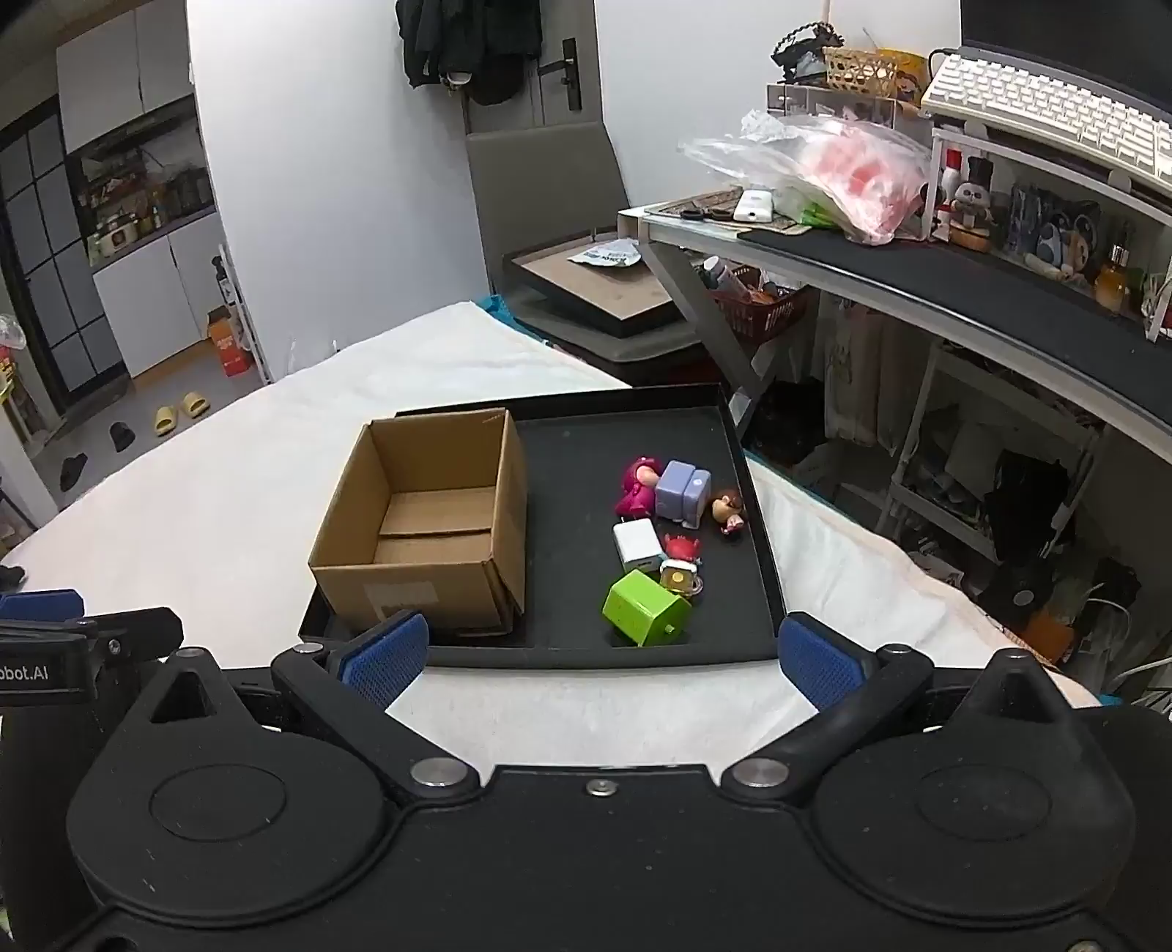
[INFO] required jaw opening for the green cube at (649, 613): 6.4 cm
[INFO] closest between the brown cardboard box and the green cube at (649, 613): the green cube
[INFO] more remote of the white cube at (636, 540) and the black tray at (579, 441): the black tray
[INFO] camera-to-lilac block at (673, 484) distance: 51.1 cm
